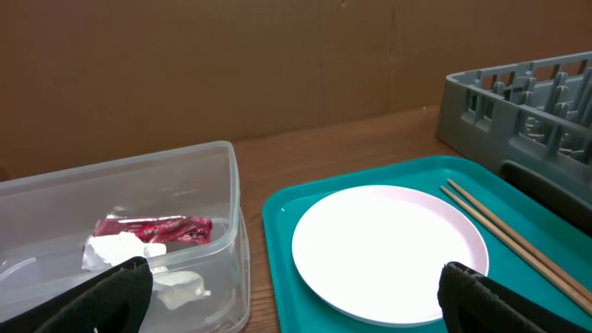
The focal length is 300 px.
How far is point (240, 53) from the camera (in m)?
0.532
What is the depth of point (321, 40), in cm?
54.6
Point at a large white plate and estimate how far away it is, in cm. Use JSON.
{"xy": [381, 234], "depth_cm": 33.1}
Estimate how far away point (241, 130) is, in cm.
60.2
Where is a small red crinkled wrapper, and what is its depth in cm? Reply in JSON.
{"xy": [183, 229], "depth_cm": 33.0}
